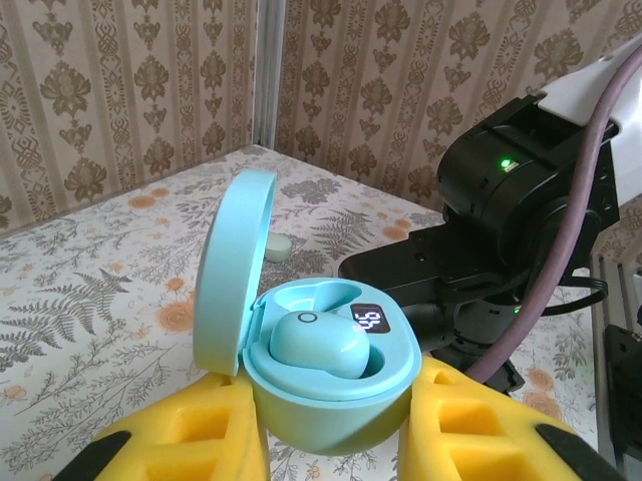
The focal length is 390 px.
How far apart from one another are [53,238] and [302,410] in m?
0.565

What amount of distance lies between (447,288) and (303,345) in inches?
6.08

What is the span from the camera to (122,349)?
0.388 metres

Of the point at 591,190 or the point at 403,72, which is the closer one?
the point at 591,190

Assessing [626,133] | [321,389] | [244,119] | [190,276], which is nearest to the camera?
[321,389]

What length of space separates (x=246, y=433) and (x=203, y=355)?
0.070 feet

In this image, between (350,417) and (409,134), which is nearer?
(350,417)

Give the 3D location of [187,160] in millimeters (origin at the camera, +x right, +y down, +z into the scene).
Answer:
(-276, -161, 782)

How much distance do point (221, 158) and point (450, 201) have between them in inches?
25.84

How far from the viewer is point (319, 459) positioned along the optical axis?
32.7cm

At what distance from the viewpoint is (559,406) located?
40.8 centimetres

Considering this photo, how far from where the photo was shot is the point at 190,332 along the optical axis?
41.9 cm

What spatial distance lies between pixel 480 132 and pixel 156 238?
1.517 ft

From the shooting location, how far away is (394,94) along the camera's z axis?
75.3 centimetres

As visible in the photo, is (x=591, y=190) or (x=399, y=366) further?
(x=591, y=190)

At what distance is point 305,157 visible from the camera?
0.924m

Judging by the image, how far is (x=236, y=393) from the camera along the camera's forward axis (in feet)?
0.251

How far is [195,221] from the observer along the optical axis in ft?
1.954

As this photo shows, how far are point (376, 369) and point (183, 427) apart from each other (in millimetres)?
41

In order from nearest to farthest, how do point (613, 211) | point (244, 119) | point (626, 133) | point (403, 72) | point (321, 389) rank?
1. point (321, 389)
2. point (626, 133)
3. point (613, 211)
4. point (403, 72)
5. point (244, 119)

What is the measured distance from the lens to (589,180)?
169 millimetres

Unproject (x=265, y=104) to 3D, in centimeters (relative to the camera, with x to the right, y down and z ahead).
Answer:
(-13.5, -31.2, 89.1)

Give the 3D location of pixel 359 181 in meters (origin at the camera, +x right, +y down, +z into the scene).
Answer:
(0.079, -0.133, 0.877)
